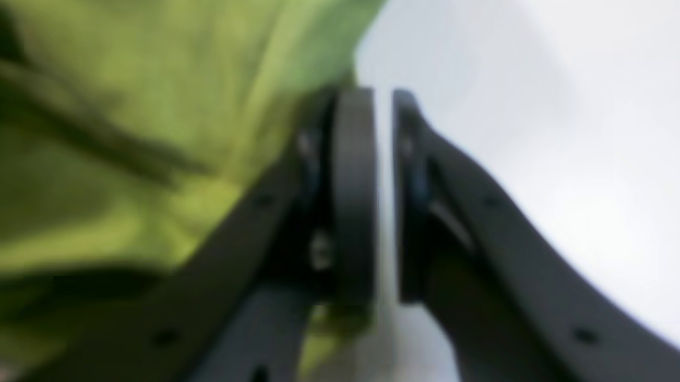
distance from camera to the spot at 166,335? Give it in centimeters. Answer in a sentence. Answer: The spot at 166,335 appears at a camera distance of 6.1 cm.
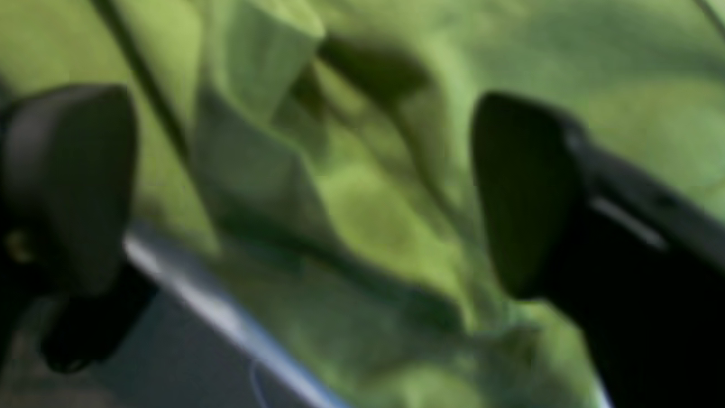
distance from camera to the spot at 376,274? Give it in centimeters. Answer in a sentence. Answer: The spot at 376,274 appears at a camera distance of 12.9 cm.
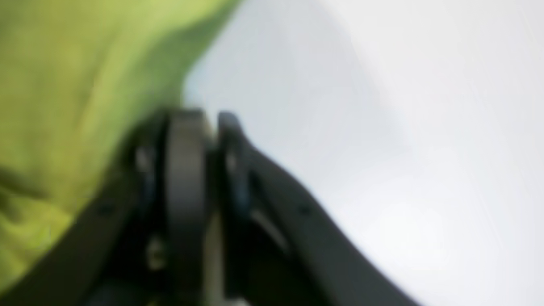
distance from camera to the spot at 353,277? Give it in centimeters. Answer in a sentence. Answer: The spot at 353,277 appears at a camera distance of 6.8 cm.
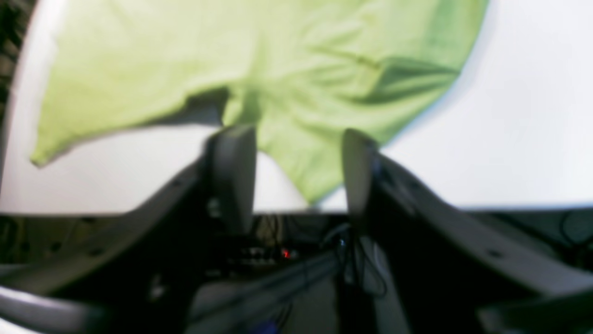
distance from camera to the spot at 52,41? Give it in centimeters. Answer in a sentence. Answer: The spot at 52,41 appears at a camera distance of 44.4 cm.
